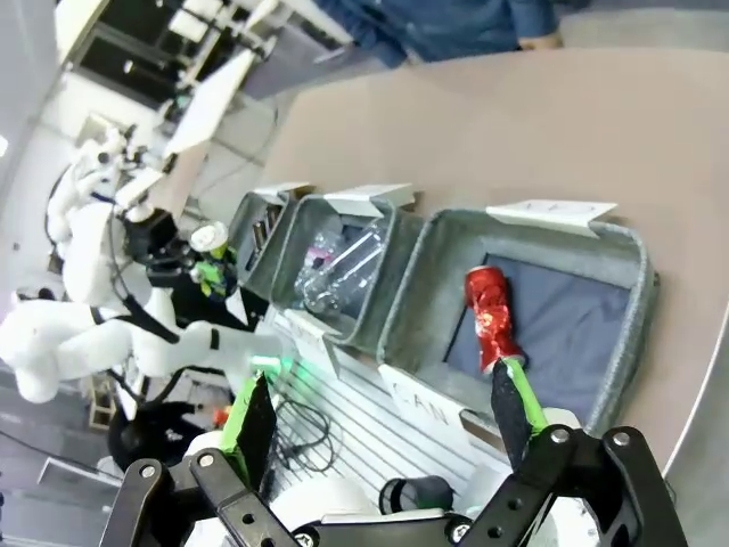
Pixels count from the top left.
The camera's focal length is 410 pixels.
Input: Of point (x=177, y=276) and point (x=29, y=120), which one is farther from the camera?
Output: point (x=29, y=120)
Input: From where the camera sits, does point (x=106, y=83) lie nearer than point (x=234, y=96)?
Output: No.
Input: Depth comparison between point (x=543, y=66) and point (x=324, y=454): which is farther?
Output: point (x=324, y=454)
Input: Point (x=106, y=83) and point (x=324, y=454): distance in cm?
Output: 606
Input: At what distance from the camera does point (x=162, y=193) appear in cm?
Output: 238
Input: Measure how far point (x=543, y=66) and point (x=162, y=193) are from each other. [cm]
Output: 240
